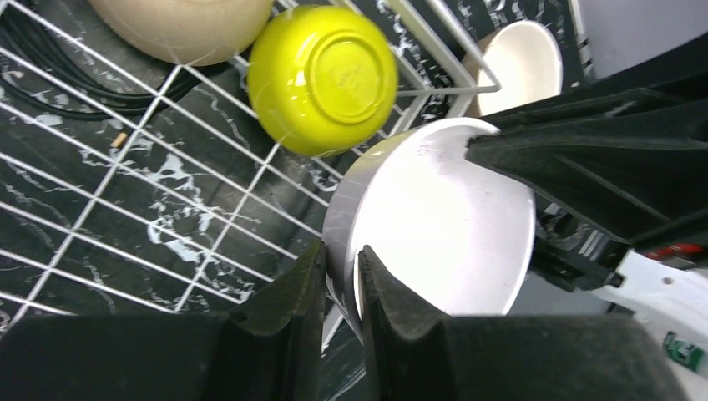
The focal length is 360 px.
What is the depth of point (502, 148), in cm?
15.0
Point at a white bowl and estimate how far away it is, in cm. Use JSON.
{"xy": [519, 49], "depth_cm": 35.9}
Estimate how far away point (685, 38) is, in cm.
43.6
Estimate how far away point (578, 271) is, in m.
0.349
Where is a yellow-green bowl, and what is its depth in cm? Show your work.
Position in the image: (323, 75)
Edges: (247, 81), (396, 81)
Size in the image = 396 - 247 = 149 px
Physical size ≈ 10.6 cm
Distance from the camera = focal length · physical size / size in the image = 360 · 10.6 / 149 = 25.6 cm
